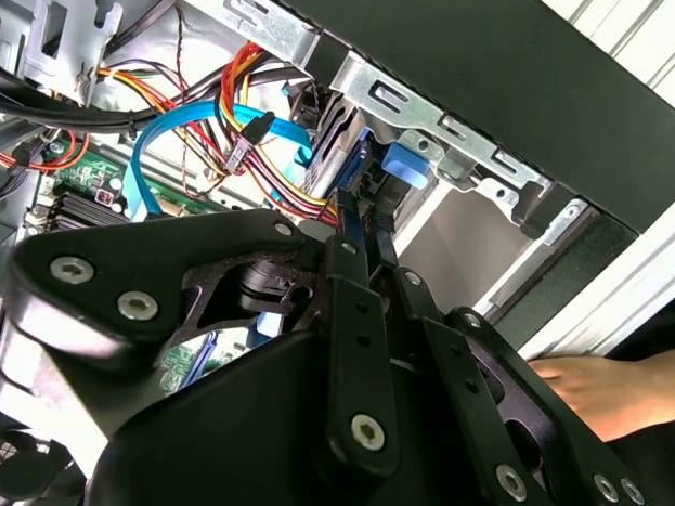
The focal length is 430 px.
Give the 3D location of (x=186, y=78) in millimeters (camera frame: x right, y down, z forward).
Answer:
(-98, -113, 275)

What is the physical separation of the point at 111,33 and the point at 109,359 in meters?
0.21

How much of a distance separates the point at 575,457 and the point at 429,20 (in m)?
0.11

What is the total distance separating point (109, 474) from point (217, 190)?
28.0 centimetres

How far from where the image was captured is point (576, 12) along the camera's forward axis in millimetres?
275

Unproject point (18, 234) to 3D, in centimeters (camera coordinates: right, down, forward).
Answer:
(-24.9, -1.4, 32.9)

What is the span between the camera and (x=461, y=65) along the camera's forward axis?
0.406 feet

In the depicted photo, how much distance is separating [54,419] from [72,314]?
2.0 centimetres

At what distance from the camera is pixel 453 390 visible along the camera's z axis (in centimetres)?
7.9

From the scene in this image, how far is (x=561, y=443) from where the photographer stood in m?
0.09

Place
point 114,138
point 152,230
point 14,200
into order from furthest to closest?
point 14,200
point 114,138
point 152,230

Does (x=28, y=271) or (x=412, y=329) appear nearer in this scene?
(x=28, y=271)

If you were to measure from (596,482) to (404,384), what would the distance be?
38 mm

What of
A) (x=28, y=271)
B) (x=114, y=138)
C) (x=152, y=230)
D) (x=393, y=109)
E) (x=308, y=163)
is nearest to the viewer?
(x=28, y=271)

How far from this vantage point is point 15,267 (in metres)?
0.06

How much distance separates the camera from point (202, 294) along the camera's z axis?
0.09m

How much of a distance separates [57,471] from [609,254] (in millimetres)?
396

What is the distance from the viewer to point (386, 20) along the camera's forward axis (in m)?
0.12

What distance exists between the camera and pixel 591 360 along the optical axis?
421 millimetres

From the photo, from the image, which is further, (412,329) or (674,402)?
(674,402)

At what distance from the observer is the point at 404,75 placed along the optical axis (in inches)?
4.92

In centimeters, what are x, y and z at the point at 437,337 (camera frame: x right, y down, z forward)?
(2.2, 1.9, 9.5)

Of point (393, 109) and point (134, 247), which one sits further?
point (393, 109)
